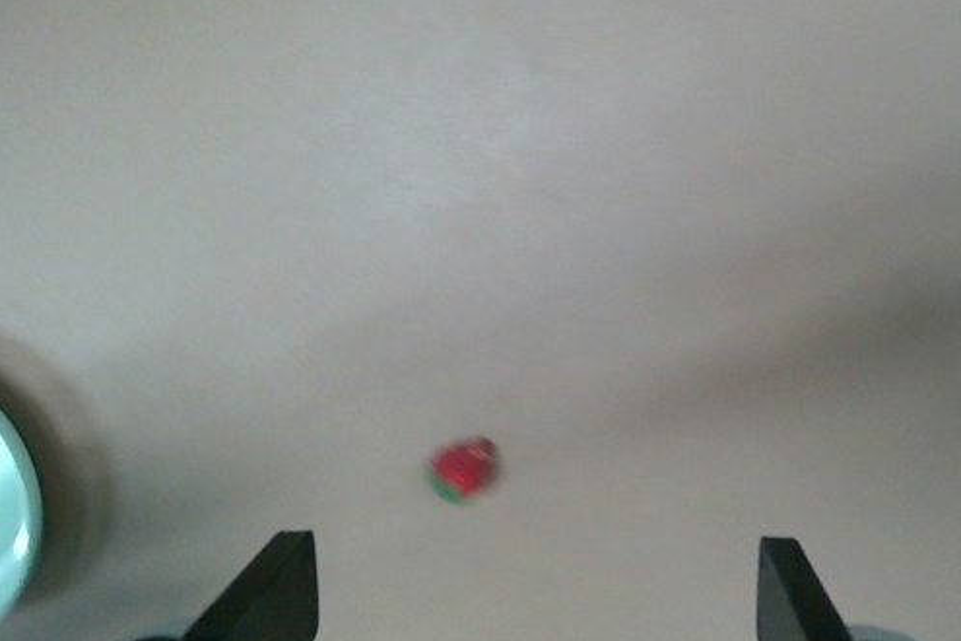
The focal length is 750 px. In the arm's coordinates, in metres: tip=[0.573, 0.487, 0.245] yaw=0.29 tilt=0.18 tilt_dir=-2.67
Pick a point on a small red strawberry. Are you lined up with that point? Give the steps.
Small red strawberry: at (461, 469)
Where the gripper would land: (647, 321)
Gap right in the image ~ -0.106 m
Gap up in the image ~ -0.087 m
Image right, in the arm's axes = (cos(yaw), sin(yaw)) = (cos(0.29), sin(0.29)) = (0.958, 0.286)
Image up, in the arm's axes = (-sin(yaw), cos(yaw)) = (-0.286, 0.958)
Move = gap right * image right + gap up * image up = -0.106 * (0.958, 0.286) + (-0.087) * (-0.286, 0.958) = (-0.077, -0.114) m
Goal = tip + move = (0.573, 0.487) + (-0.077, -0.114) = (0.496, 0.373) m
Distance to move = sqrt((-0.077)**2 + (-0.114)**2) = 0.138 m
Lined up (within 0.02 m)? 0.138 >= 0.02, so no
